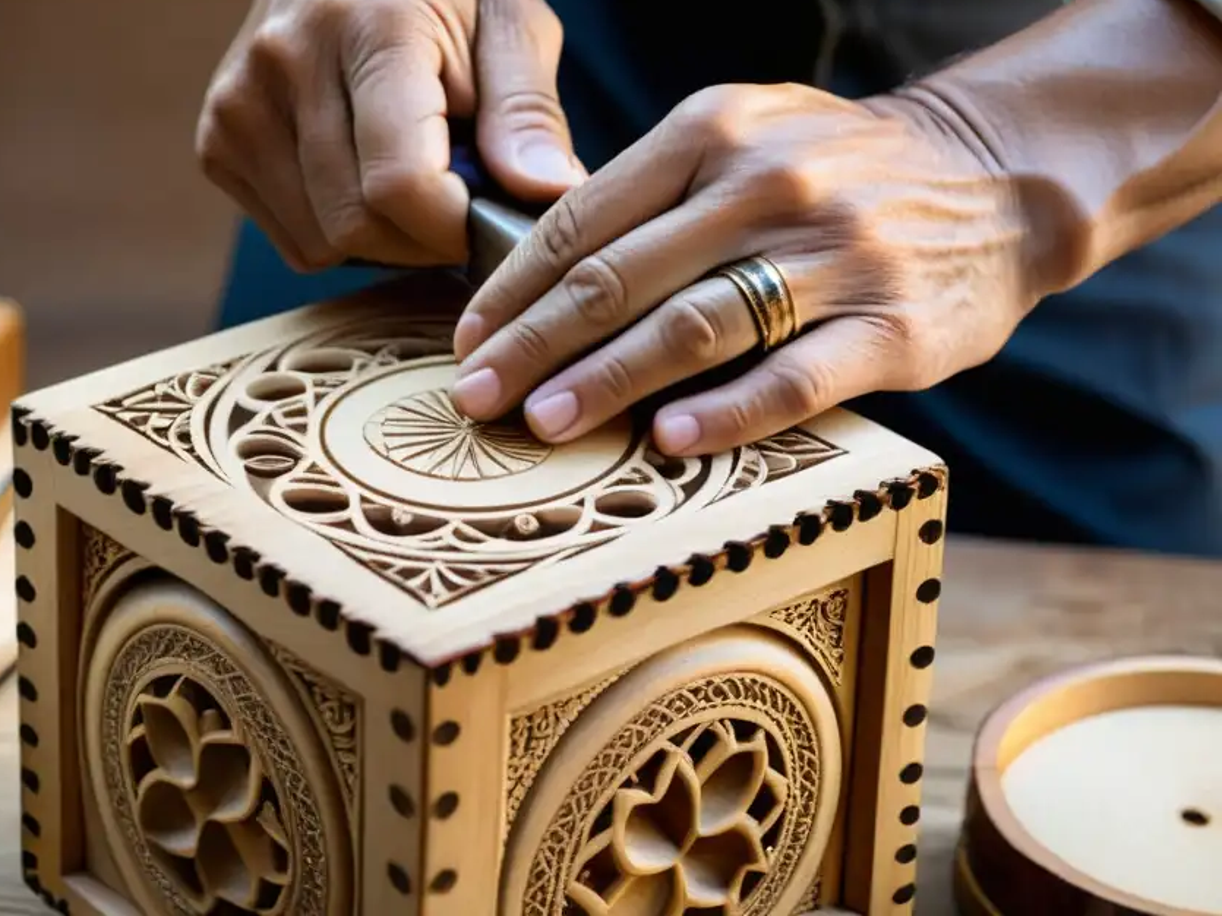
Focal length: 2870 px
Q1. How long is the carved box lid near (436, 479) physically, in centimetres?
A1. ~20.1 cm

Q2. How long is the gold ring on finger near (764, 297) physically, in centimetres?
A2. ~2.1 cm

